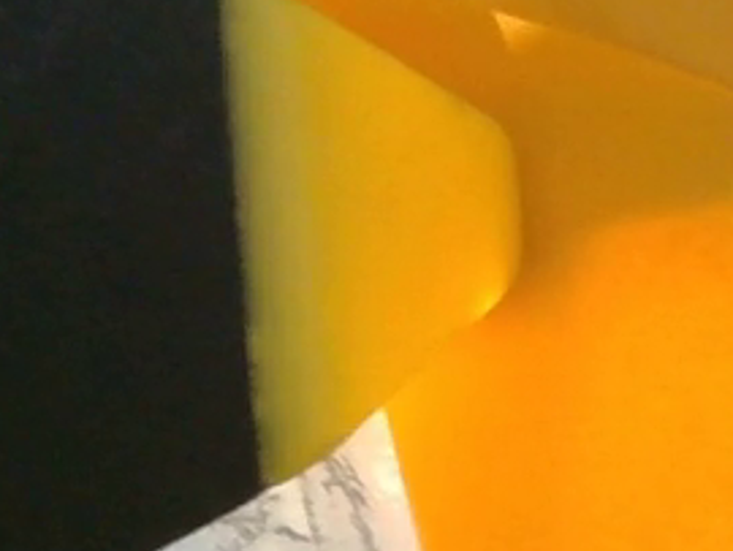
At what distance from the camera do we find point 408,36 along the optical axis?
0.11m

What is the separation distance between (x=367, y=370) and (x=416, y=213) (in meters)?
0.01

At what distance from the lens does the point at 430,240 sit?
0.278 feet

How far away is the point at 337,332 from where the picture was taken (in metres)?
0.08

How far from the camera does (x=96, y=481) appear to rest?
0.220ft

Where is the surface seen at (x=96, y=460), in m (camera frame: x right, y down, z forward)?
(-0.017, 0.012, 0.067)

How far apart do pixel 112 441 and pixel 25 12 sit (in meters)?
0.03

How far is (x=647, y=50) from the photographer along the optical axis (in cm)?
9.5

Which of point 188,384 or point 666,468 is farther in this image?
point 666,468

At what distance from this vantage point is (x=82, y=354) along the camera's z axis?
0.217ft

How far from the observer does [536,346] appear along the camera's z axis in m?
0.10

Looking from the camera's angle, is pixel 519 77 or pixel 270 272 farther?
pixel 519 77

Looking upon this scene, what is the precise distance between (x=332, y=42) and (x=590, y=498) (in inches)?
2.00

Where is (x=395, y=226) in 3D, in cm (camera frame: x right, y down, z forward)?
(0.2, -0.4, 8.1)

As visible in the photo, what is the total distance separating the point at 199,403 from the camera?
0.230ft

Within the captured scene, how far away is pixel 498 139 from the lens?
99 mm

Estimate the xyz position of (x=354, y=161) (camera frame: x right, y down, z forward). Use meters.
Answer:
(-0.001, -0.008, 0.077)

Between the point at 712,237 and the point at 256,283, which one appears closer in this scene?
the point at 256,283

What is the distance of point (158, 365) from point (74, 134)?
0.02m
